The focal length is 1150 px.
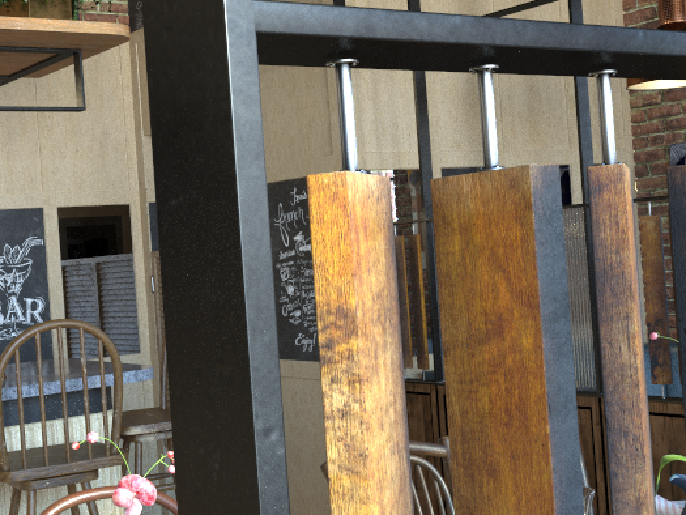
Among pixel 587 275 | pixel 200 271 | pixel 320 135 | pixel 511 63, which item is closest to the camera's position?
pixel 200 271

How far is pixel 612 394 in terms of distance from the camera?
478 mm

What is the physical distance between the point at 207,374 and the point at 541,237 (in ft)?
0.46

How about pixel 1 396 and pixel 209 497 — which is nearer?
pixel 209 497

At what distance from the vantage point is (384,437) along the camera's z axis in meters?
0.41

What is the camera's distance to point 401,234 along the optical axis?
15.5 feet

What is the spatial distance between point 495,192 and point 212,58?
0.14 metres

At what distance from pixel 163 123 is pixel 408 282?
14.4ft

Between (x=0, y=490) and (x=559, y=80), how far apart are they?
10.2ft

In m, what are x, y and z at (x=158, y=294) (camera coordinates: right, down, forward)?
(-0.94, 0.19, 5.80)

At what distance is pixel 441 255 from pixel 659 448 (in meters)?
3.22

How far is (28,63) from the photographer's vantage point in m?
4.30

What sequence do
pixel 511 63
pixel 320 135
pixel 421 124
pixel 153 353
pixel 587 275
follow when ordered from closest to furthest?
pixel 511 63
pixel 587 275
pixel 421 124
pixel 320 135
pixel 153 353

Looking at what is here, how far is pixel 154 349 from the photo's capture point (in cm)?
584

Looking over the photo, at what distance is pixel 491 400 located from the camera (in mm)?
457

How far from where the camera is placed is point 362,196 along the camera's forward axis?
399mm

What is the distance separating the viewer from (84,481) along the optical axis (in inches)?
138

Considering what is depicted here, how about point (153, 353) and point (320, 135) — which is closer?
point (320, 135)

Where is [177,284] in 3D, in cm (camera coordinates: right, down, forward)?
(-6, 1, 38)

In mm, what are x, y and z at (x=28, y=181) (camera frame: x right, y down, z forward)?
(-1533, -372, 5493)

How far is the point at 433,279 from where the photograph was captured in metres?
4.23

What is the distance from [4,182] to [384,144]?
6.35 feet

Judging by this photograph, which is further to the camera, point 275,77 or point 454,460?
point 275,77
